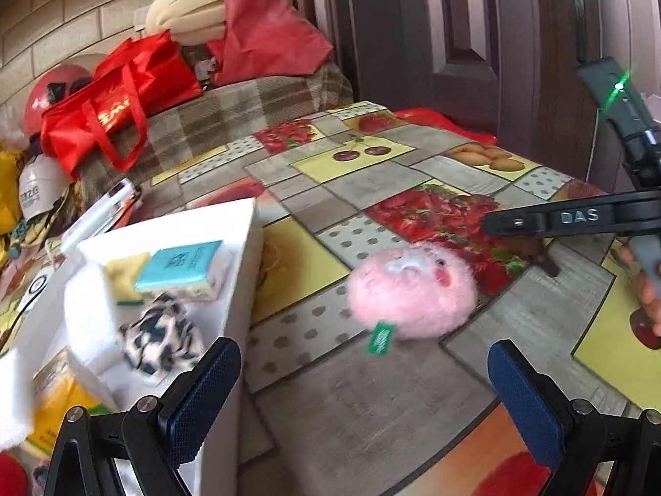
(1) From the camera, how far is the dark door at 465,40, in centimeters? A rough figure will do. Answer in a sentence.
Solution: The range from the camera to the dark door at 465,40 is 58 cm.
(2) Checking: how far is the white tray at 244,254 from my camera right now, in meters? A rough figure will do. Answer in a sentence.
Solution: The white tray at 244,254 appears at a camera distance of 0.19 m.
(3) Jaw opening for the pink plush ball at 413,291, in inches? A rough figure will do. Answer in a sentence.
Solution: To grasp the pink plush ball at 413,291, the gripper must open about 3 in.
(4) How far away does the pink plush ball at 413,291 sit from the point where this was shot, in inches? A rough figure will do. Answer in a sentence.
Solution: The estimated depth of the pink plush ball at 413,291 from the camera is 6 in.
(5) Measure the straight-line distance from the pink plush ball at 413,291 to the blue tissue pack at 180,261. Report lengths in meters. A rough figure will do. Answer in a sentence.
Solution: The distance of the pink plush ball at 413,291 from the blue tissue pack at 180,261 is about 0.17 m.
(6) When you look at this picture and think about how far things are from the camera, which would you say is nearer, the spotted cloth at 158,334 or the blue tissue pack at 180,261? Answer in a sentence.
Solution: Comparing the spotted cloth at 158,334 with the blue tissue pack at 180,261, the nearer to the camera is the spotted cloth.
